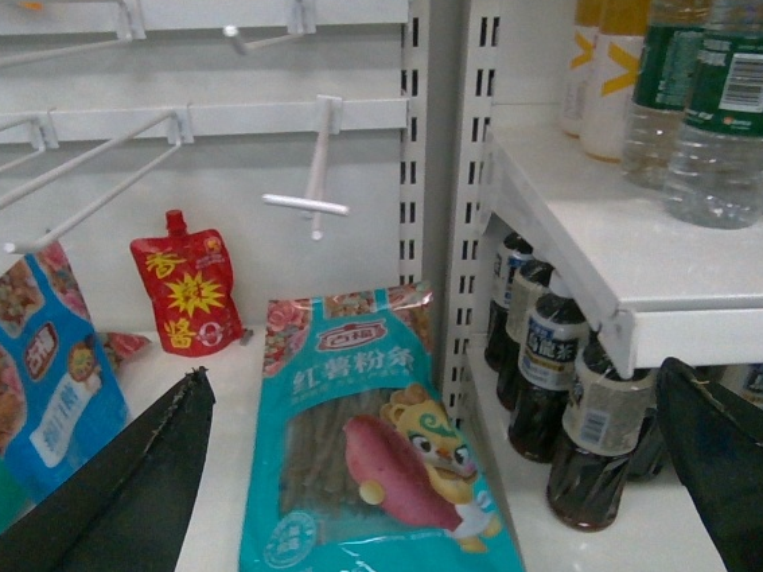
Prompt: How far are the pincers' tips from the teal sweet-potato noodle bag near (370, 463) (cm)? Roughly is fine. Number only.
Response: 36

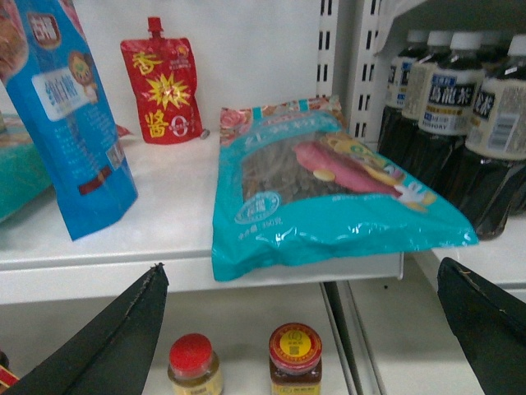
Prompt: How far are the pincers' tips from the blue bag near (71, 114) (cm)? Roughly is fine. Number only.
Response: 27

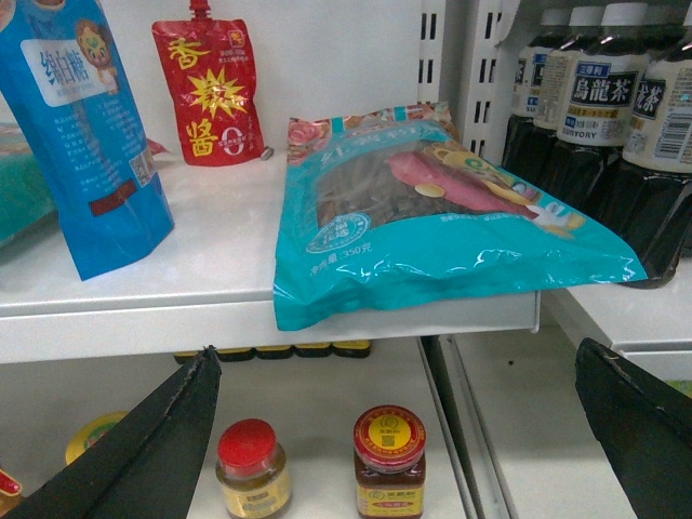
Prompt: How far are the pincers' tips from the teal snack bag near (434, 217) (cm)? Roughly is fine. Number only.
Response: 17

